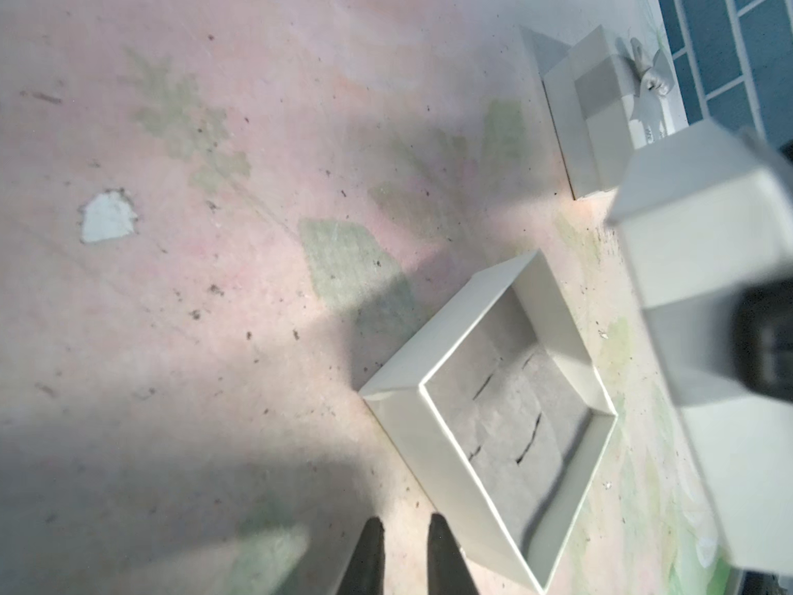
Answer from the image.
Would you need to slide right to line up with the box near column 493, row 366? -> Yes.
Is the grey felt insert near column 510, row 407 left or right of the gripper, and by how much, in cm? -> Probably 4.2cm right.
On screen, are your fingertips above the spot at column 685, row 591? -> Yes.
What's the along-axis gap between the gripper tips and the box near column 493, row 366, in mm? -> 53mm from the fingertips.
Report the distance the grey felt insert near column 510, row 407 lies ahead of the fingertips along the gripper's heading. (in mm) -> Around 47mm forward.
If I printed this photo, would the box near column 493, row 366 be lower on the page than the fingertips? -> No.
